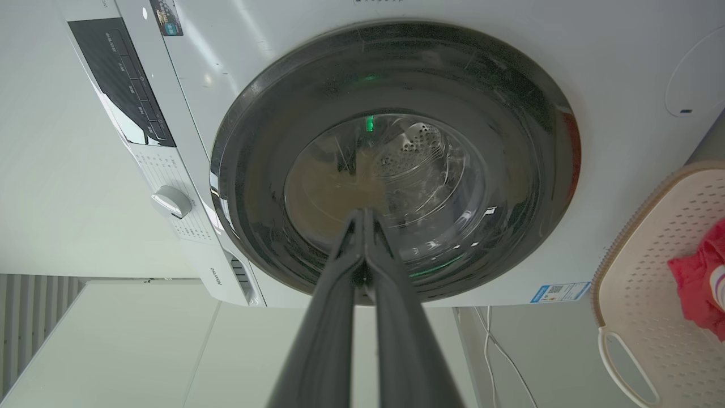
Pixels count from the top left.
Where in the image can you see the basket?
column 640, row 272
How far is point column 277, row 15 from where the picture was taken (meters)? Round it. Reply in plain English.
The depth is 0.28 metres.
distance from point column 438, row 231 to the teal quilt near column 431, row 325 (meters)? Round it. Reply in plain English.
This image doesn't seem to have a teal quilt in it.
